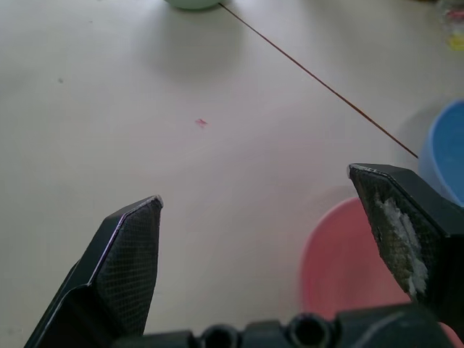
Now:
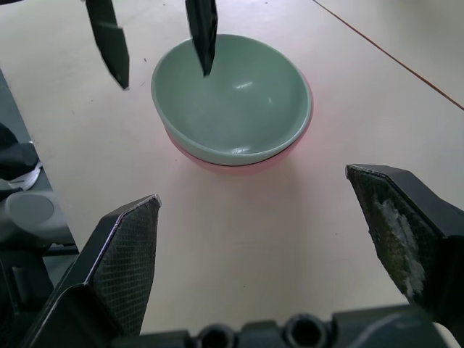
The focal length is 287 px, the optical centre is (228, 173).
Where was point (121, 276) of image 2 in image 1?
on the gripper
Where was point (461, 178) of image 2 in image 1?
hidden
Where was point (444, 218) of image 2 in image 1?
on the gripper
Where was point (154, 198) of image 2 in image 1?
on the gripper
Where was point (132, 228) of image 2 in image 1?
on the gripper
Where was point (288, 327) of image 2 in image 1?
on the gripper
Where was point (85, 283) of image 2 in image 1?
on the gripper
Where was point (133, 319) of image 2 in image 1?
on the gripper
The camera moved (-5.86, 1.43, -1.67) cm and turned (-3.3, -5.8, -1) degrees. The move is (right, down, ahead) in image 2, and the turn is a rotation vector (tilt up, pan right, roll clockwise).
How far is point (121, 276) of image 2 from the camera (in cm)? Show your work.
Same point in image 1: it moves with the camera, so can't triangulate
Depth ~ 7.0 cm
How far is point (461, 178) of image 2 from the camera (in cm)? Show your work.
Same point in image 1: hidden, so can't triangulate
Depth ~ 27.6 cm
